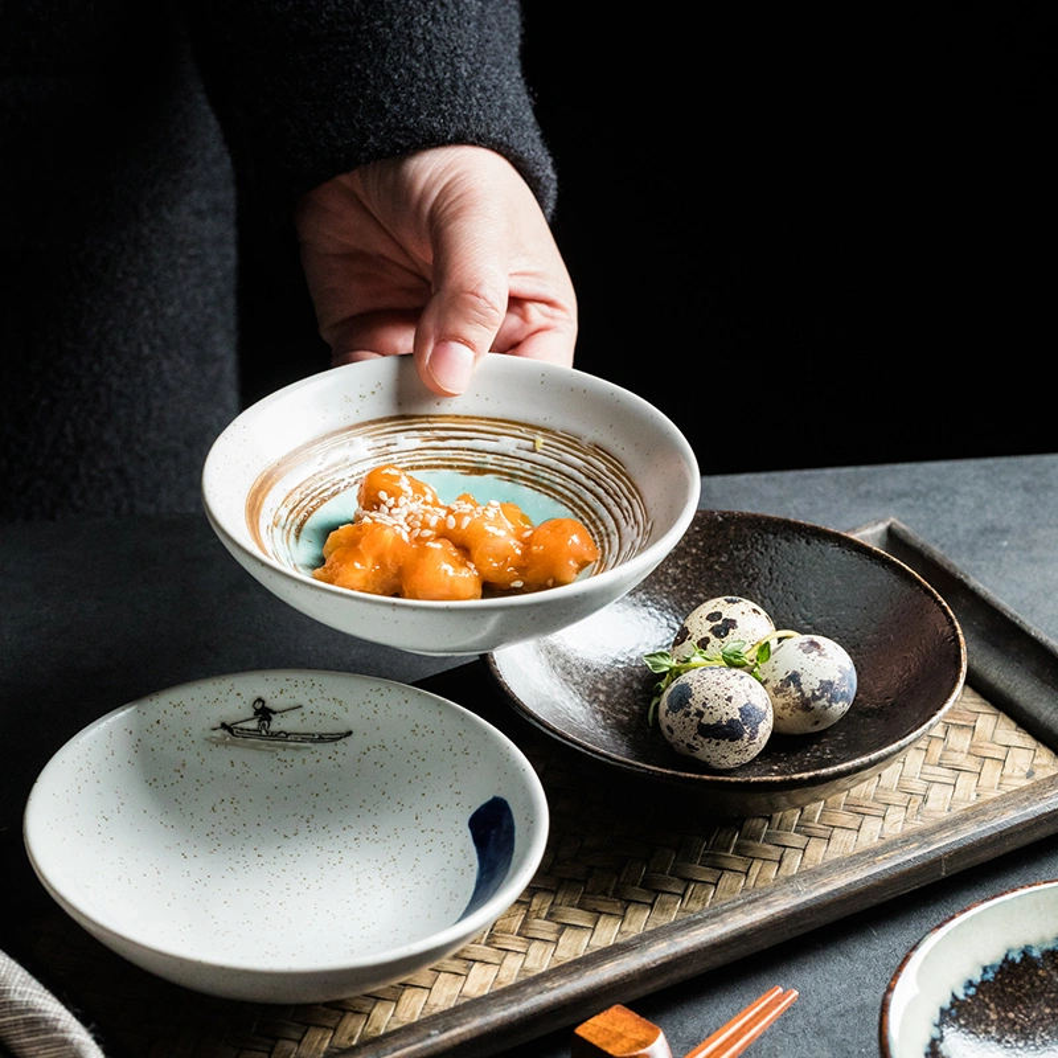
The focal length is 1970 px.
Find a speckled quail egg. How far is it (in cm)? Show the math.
Position in the image: (716, 716)
Edges: (657, 704), (770, 728)
Size in the image = √((770 − 657)² + (728 − 704)²) = 116 px
True size ≈ 3.2 cm
Distance from the camera = focal length × true size ÷ size in the image = 1970 × 3.2 ÷ 116 = 54.3 cm
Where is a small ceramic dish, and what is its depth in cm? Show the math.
Position in the image: (287, 833)
Edges: (25, 837), (545, 825)
Size in the image = √((545 − 25)² + (837 − 825)²) = 520 px
True size ≈ 13.6 cm
Distance from the camera = focal length × true size ÷ size in the image = 1970 × 13.6 ÷ 520 = 51.5 cm
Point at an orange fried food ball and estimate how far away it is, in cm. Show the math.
Position in the image: (365, 558)
Edges: (314, 570), (409, 552)
Size in the image = √((409 − 314)² + (570 − 552)²) = 97 px
True size ≈ 2.5 cm
Distance from the camera = focal length × true size ÷ size in the image = 1970 × 2.5 ÷ 97 = 50.8 cm
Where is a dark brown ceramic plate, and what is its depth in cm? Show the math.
Position in the image: (798, 598)
Edges: (504, 689), (960, 634)
Size in the image = √((960 − 504)² + (689 − 634)²) = 459 px
True size ≈ 13.8 cm
Distance from the camera = focal length × true size ÷ size in the image = 1970 × 13.8 ÷ 459 = 59.2 cm
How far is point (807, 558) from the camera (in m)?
0.631
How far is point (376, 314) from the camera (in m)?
0.694
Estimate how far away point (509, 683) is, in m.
0.554
